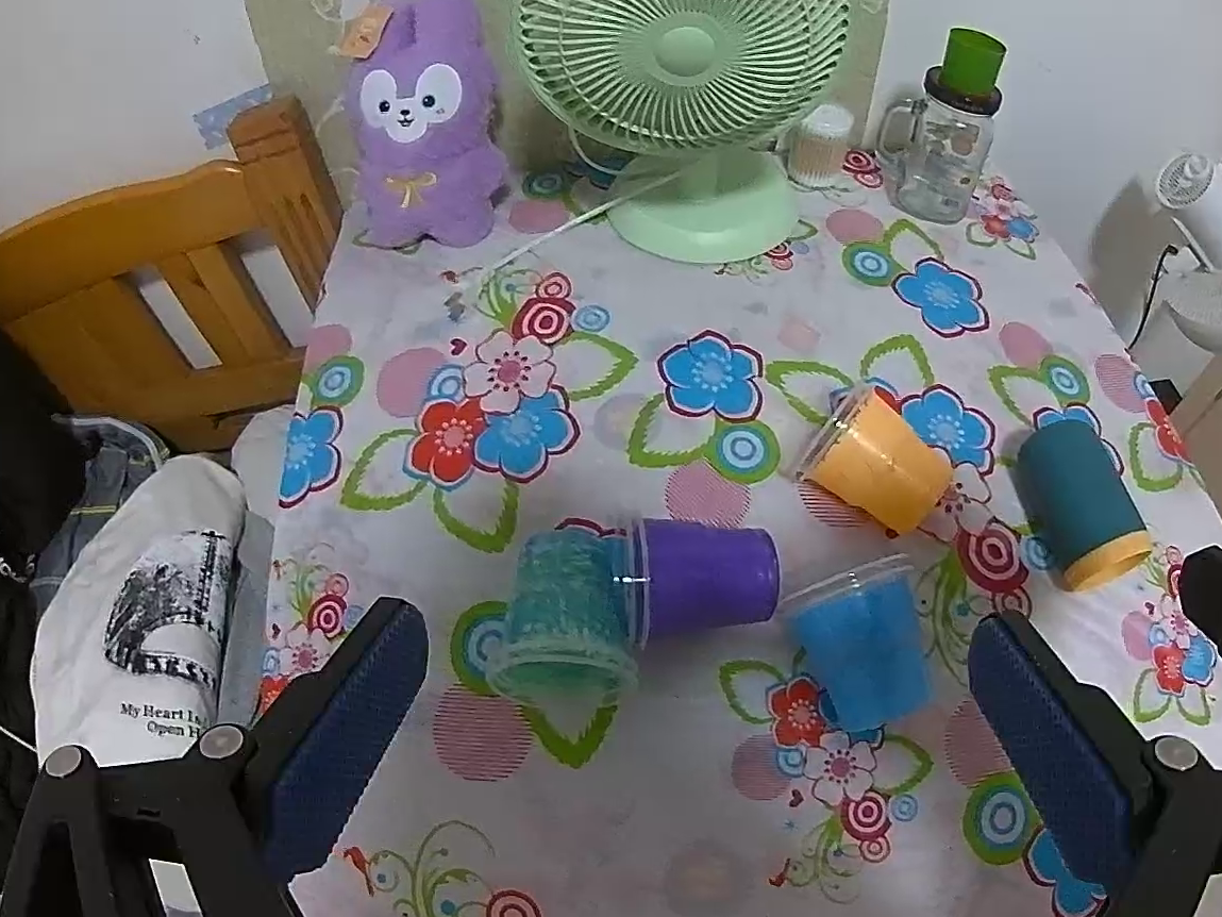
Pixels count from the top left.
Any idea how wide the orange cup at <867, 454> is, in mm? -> About 58 millimetres.
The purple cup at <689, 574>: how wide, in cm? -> Around 5.7 centimetres, I'd say.
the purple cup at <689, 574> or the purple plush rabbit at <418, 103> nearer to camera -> Going with the purple cup.
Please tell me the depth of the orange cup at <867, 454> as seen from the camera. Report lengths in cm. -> That's 36.7 centimetres.
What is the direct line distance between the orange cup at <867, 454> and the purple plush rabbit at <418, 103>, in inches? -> Somewhere around 17.0 inches.
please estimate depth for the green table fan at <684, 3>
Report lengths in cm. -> I'd estimate 31.6 centimetres.
